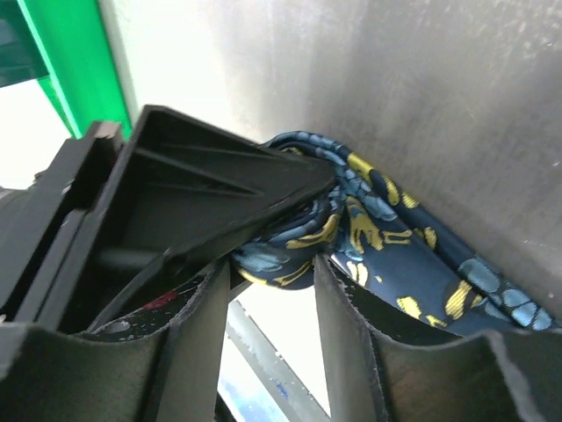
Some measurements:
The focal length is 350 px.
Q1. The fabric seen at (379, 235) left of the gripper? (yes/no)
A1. No.

